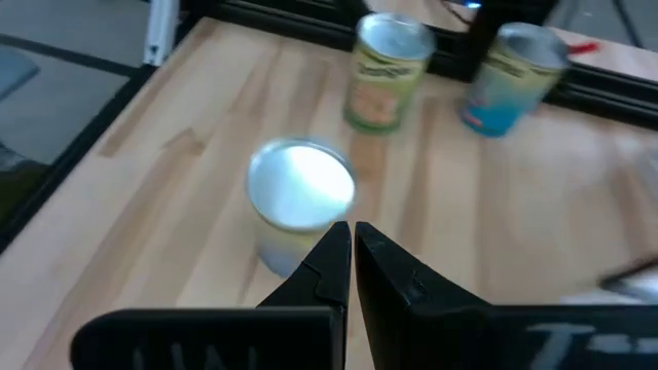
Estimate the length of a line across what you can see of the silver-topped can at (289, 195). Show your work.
Physical size ~ 7.1 cm
Edge pixels: (255, 231), (333, 150)
Apparent size = sqrt((333 - 255)**2 + (231 - 150)**2) = 112 px
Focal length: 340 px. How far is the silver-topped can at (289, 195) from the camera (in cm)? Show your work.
Distance from the camera = focal length * physical size / apparent size = 340 * 7.1 / 112 = 21.6 cm
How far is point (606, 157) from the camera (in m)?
0.380
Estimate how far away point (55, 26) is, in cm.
153.2
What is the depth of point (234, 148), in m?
0.329
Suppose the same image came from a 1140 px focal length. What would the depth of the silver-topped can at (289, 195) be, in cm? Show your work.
Distance from the camera = focal length * physical size / apparent size = 1140 * 7.1 / 112 = 72.3 cm
